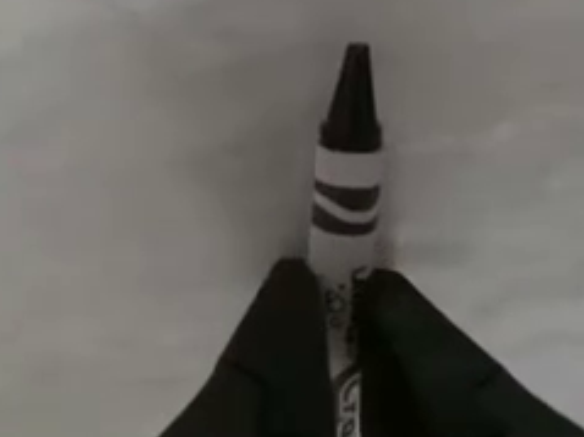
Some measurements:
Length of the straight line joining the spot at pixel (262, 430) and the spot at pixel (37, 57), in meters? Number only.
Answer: 0.055
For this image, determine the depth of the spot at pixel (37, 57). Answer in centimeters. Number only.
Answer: 9.4
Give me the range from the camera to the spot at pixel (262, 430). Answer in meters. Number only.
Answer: 0.063
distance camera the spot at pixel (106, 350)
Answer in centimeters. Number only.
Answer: 11.0
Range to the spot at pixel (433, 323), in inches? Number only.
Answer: 3.4
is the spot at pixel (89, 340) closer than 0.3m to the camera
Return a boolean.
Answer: true
